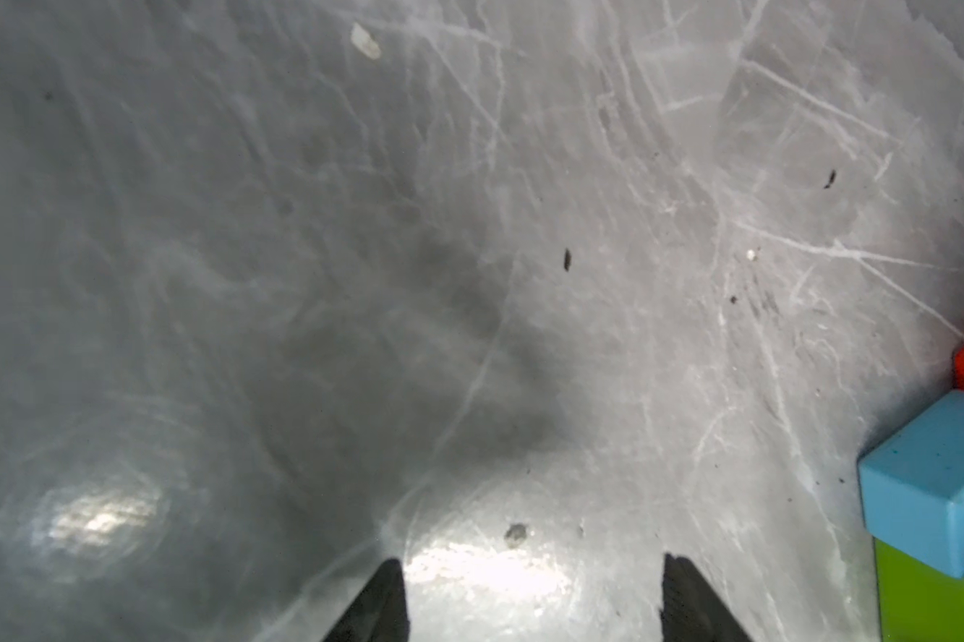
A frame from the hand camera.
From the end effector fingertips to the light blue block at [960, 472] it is 0.137 metres.
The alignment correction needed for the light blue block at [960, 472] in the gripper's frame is 0.126 metres right and 0.022 metres down.
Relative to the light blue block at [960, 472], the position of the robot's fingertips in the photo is lower.
